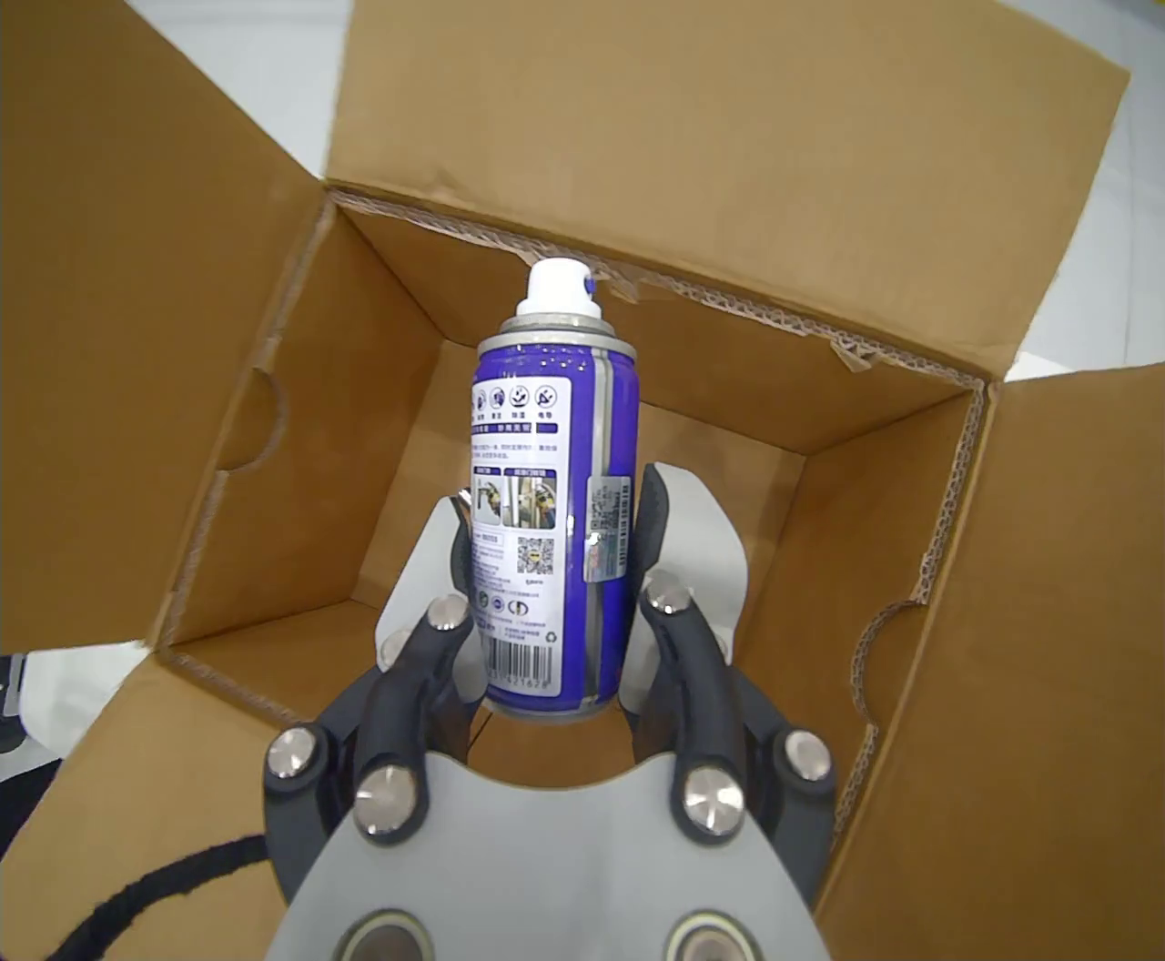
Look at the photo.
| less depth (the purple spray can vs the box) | the purple spray can |
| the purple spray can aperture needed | 4 cm |
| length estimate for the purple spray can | 11 cm |
